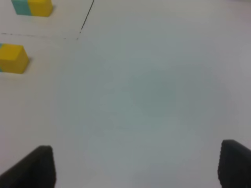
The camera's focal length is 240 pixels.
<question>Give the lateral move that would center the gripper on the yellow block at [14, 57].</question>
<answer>19.2 cm left, more or less.</answer>
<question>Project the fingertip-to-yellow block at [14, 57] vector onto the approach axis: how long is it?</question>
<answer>It's 32.9 cm.</answer>
